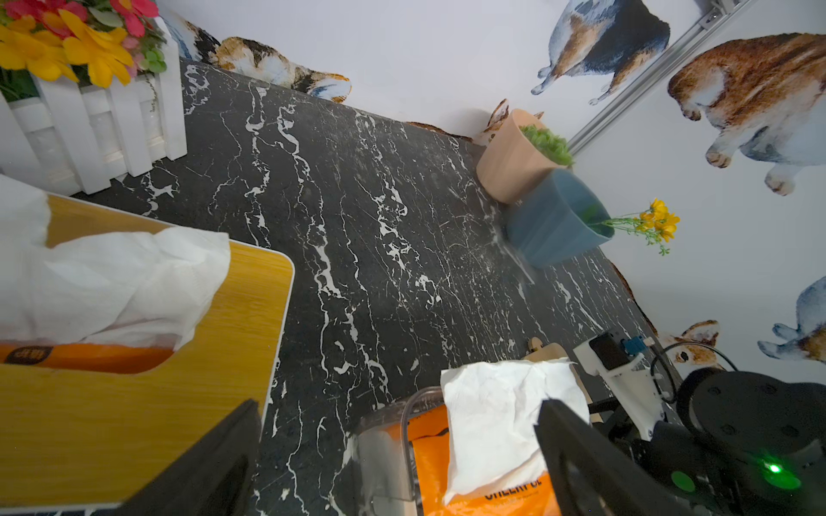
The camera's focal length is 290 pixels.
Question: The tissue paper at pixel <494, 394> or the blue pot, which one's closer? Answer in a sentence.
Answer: The tissue paper sits closer.

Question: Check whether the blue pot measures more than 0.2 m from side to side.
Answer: No.

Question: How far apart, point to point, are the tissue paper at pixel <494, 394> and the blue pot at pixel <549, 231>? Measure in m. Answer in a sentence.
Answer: That's roughly 0.321 m.

